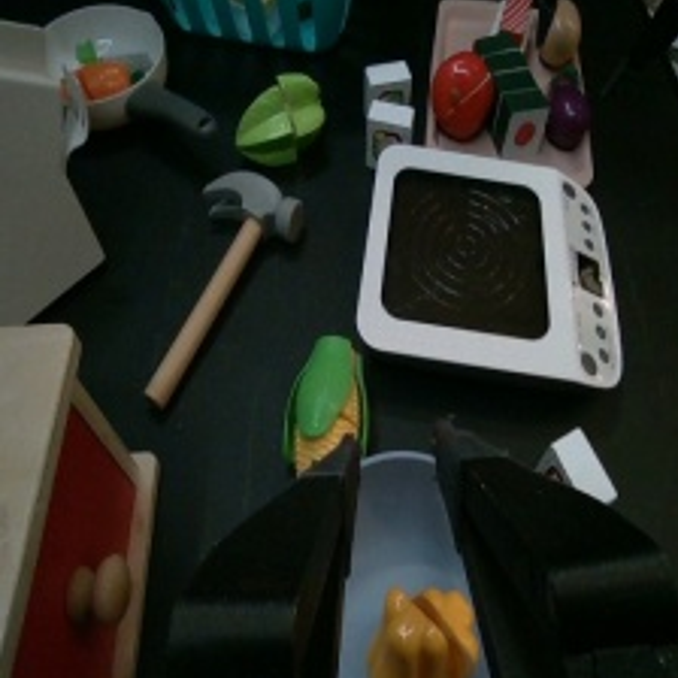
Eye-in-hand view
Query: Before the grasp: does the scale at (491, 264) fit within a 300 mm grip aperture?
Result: Yep.
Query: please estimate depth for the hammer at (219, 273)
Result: Approximately 32.4 cm.
